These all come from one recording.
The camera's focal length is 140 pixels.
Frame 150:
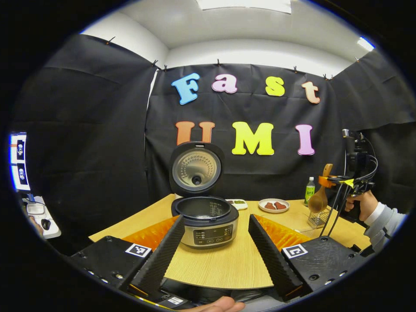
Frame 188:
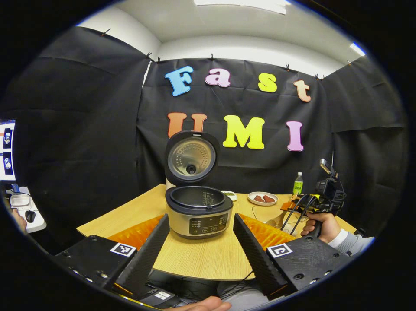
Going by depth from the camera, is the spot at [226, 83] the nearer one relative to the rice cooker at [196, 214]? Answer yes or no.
no
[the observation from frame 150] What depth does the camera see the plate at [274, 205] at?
72.7 centimetres from the camera.
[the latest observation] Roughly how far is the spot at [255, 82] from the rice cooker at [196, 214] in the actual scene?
Estimated: 123.1 centimetres.
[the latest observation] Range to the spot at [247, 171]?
Approximately 107.1 centimetres.
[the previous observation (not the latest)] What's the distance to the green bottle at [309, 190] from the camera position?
Looks like 64.9 centimetres.
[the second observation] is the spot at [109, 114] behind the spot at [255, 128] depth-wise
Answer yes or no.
no
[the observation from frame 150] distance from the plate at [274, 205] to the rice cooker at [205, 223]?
Straight line: 58.7 centimetres.
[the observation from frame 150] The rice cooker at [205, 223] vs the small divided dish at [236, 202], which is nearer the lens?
Looks like the rice cooker.
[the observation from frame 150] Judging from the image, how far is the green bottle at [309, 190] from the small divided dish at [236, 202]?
I'd say 47.2 centimetres.
